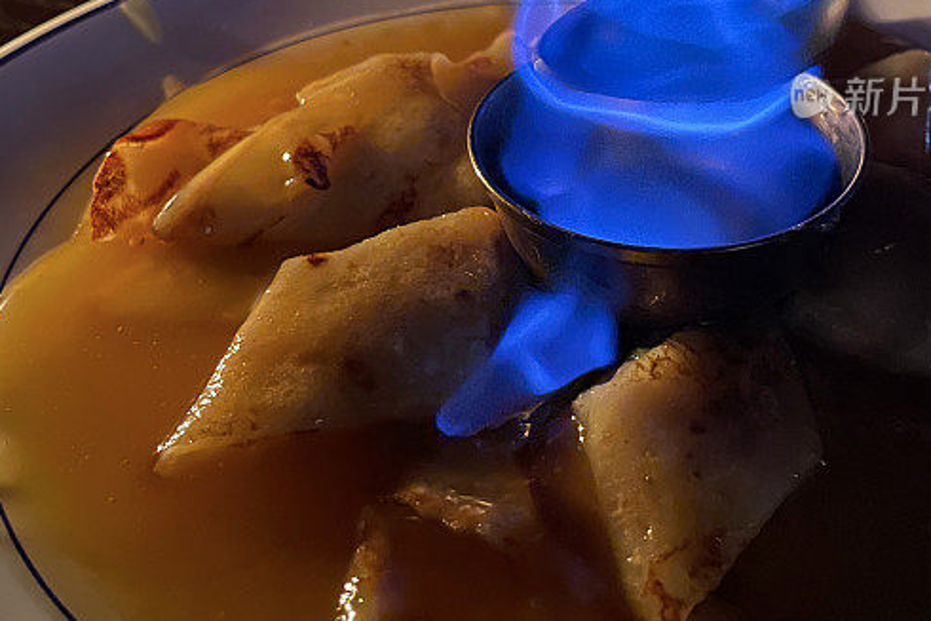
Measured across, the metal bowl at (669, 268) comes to 6.1 cm.
